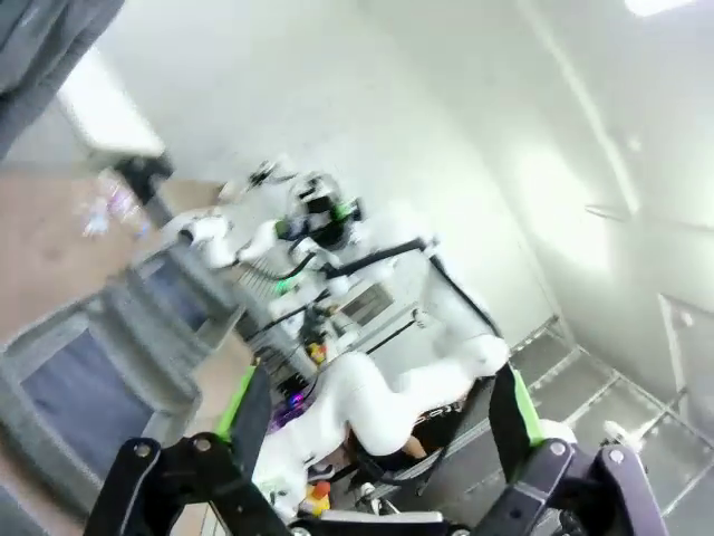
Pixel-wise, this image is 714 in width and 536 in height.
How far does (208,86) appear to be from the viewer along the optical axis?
8.319ft

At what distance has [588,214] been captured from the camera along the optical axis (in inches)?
94.48

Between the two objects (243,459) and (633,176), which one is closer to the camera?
(243,459)

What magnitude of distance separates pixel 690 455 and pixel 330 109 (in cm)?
353.0

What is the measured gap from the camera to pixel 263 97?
2646mm

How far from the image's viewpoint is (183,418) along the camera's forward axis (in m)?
0.52

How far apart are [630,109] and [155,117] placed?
3018 millimetres

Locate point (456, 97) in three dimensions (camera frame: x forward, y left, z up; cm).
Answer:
(281.8, -71.9, 132.7)

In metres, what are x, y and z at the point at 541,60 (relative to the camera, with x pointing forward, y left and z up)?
(1.981, -1.050, 1.240)

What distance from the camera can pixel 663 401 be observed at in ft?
7.98

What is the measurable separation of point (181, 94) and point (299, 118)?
0.89 m

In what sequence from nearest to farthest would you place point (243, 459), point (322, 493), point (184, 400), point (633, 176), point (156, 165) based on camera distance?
point (243, 459) → point (184, 400) → point (322, 493) → point (156, 165) → point (633, 176)

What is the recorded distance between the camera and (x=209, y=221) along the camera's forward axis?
4.713ft

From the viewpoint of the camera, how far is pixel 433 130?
288.0cm

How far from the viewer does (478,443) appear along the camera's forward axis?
291.6 centimetres

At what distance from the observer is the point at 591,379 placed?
2.93 metres

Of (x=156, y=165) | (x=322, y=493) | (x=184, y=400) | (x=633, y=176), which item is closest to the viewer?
(x=184, y=400)

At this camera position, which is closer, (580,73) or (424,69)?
(580,73)

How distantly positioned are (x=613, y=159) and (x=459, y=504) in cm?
251.8

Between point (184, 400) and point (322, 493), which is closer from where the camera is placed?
point (184, 400)

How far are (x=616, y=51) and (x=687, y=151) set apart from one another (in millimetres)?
596

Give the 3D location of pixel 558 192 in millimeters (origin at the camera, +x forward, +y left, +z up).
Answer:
(2565, -1369, 563)

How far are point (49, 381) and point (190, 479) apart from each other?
0.43 m
